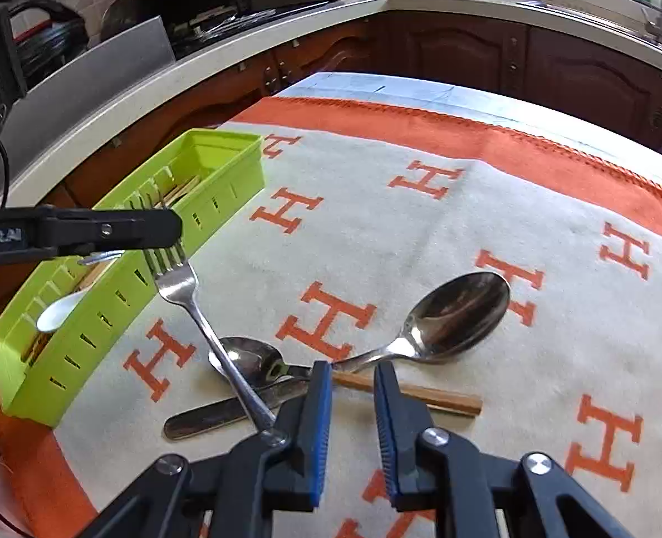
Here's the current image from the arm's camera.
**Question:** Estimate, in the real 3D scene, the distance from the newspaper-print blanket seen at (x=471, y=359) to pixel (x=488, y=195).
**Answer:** I don't see any newspaper-print blanket in this image.

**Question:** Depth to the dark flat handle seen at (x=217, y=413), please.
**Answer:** The camera is 16.6 cm from the dark flat handle seen at (x=217, y=413).

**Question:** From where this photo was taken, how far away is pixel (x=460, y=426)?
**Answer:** Close to 14.1 cm.

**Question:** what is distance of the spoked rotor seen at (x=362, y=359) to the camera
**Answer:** I can't spot any spoked rotor.

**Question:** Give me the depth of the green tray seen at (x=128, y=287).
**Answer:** It's 21.0 cm away.

